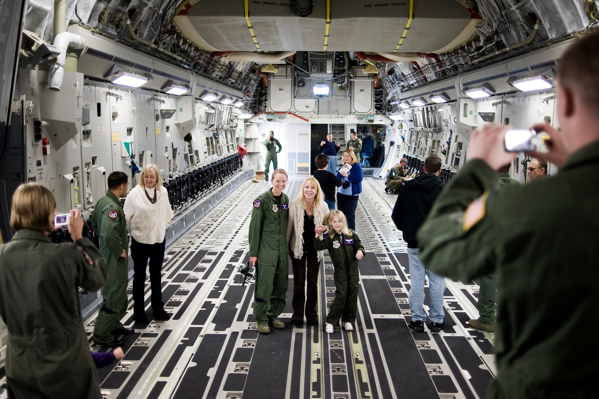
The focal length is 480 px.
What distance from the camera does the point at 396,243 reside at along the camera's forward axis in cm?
945

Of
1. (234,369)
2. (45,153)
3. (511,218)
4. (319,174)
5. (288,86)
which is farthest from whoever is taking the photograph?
(288,86)

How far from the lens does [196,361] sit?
470 cm

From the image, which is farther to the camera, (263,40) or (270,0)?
(263,40)

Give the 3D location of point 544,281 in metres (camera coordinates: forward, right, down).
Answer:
(1.17, 0.59, 0.20)

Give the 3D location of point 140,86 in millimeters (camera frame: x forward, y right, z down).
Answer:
(8453, -2783, -1969)

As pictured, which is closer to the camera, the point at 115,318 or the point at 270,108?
the point at 115,318

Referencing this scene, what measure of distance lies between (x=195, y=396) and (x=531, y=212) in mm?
3641

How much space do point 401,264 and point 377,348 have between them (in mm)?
3185

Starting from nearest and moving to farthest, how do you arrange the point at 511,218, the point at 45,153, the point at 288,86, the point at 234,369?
1. the point at 511,218
2. the point at 234,369
3. the point at 45,153
4. the point at 288,86

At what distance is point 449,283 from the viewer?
716 cm

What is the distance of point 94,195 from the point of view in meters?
6.99

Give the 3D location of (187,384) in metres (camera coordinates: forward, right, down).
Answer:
(4.29, -0.99, 1.64)

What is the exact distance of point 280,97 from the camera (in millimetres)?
19703

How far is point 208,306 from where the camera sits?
6.12m

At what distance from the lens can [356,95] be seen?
19.6m

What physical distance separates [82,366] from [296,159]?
18.4 m

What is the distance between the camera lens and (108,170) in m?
7.51

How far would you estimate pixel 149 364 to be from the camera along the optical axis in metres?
4.63

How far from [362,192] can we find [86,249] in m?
14.0

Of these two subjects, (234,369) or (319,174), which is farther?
(319,174)

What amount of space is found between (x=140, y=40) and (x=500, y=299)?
728 cm

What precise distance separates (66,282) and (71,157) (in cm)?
421
